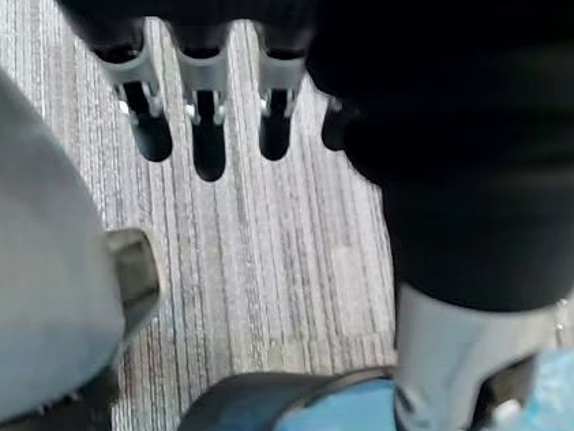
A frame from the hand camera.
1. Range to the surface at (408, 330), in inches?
2.6 in.
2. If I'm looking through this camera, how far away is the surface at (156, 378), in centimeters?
37.2 cm.
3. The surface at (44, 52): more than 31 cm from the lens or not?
Yes.
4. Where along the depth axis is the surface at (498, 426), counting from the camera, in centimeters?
7.2 cm.
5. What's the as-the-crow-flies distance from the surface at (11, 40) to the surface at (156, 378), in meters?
0.373 m.
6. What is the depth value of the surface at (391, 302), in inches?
19.3 in.
